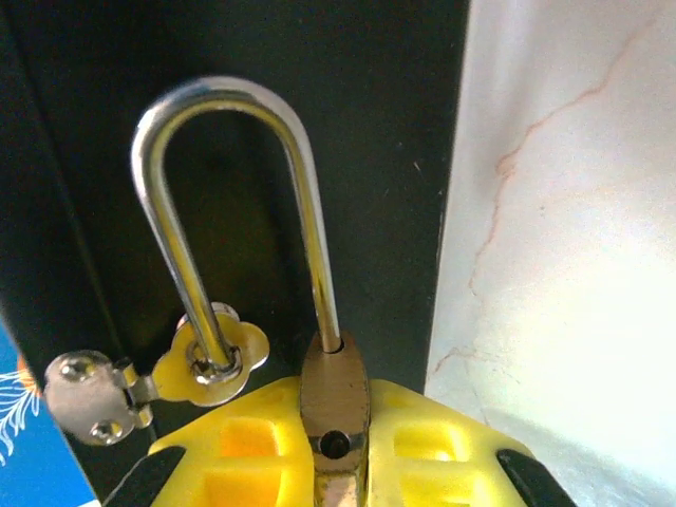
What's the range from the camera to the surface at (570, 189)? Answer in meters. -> The surface at (570, 189) is at a depth of 0.065 meters.
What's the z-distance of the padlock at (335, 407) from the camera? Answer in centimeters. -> The estimated depth of the padlock at (335, 407) from the camera is 7.3 centimeters.
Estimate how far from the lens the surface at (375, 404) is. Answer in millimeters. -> The distance from the camera to the surface at (375, 404) is 79 millimeters.
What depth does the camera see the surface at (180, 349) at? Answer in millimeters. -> From the viewpoint of this photo, the surface at (180, 349) is 74 millimeters away.
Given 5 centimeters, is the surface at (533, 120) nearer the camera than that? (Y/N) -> N
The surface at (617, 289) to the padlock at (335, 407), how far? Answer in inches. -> The vector from the surface at (617, 289) to the padlock at (335, 407) has a length of 1.9 inches.
